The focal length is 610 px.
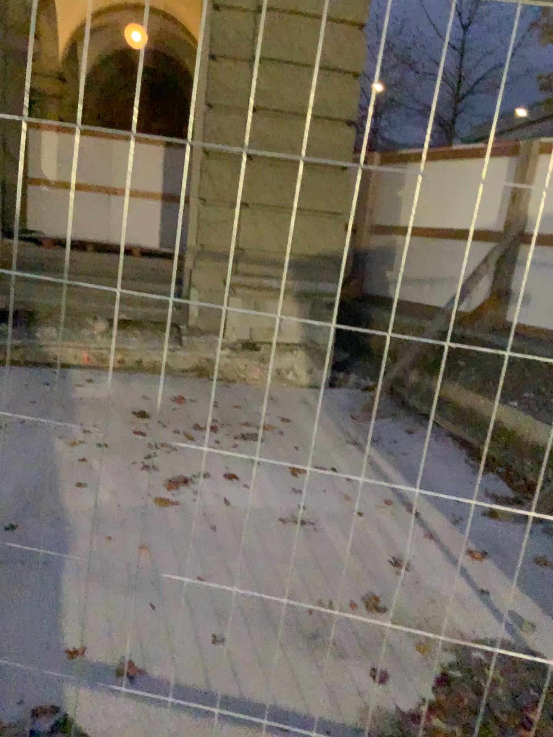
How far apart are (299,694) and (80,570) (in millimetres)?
1164

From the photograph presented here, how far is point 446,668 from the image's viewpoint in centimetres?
241

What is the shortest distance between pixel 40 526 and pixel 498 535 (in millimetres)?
2648

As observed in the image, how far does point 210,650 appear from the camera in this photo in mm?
2336

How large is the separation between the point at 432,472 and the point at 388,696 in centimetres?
289

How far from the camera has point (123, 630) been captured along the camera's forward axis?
2387 millimetres

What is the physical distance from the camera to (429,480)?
4816 mm

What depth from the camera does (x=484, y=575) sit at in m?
3.19

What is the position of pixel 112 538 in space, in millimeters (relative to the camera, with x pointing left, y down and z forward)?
(820, 895, 3066)

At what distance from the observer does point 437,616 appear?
2762 mm

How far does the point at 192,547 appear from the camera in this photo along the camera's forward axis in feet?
10.0

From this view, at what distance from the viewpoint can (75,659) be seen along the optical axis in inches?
86.3

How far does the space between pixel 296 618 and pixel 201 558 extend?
590 millimetres

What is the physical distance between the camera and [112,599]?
2.58m

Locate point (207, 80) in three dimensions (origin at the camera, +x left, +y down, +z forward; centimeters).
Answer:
(12, -51, 111)

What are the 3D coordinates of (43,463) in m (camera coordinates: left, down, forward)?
(1.51, 0.67, 3.95)
